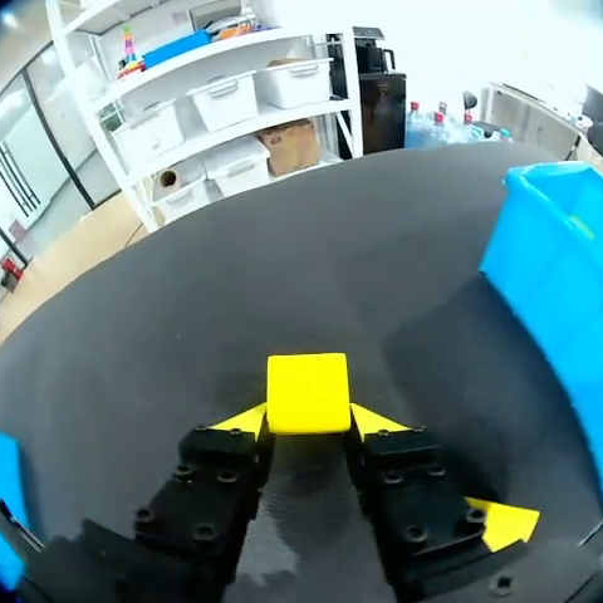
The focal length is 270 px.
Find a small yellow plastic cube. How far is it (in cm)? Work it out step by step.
Pixel: (305, 383)
Edges: (268, 396), (348, 392)
Size in the image = √((348 − 268)² + (396 − 392)²) = 80 px
Real size ≈ 2.9 cm
Depth = focal length × real size ÷ size in the image = 270 × 2.9 ÷ 80 = 9.8 cm
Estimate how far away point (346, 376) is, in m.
0.092
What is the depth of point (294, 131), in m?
1.115
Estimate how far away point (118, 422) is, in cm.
12.3
